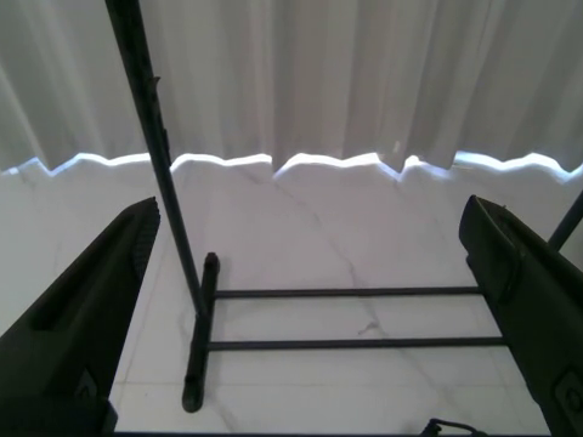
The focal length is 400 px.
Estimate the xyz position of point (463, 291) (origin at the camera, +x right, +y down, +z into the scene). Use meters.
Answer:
(0.437, 0.187, 1.013)

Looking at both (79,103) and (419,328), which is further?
(79,103)

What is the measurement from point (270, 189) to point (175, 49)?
520mm

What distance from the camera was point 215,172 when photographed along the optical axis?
1.387m

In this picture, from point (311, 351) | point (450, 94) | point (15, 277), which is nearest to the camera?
point (311, 351)

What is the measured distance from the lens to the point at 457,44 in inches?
44.58

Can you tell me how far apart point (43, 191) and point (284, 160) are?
83.2 cm

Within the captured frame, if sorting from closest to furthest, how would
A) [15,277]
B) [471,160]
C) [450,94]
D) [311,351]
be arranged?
[311,351] < [15,277] < [450,94] < [471,160]

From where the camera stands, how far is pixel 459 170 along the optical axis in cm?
140.2

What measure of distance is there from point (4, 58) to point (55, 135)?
0.900 ft

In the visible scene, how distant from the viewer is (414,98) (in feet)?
3.986

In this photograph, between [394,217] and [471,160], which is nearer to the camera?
[394,217]

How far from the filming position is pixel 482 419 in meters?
0.791

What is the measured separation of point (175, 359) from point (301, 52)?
2.987 feet

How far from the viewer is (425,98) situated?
1235 millimetres

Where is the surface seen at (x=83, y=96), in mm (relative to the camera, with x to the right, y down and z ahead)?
(-676, -397, 1249)

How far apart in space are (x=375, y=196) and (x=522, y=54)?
58.5cm

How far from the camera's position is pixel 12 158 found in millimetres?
1348

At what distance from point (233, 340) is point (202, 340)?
0.083 metres

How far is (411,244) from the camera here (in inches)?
45.14

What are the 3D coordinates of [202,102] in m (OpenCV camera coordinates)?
(-0.293, -0.381, 1.282)

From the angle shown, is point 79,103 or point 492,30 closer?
point 492,30

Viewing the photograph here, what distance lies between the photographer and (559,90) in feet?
4.081
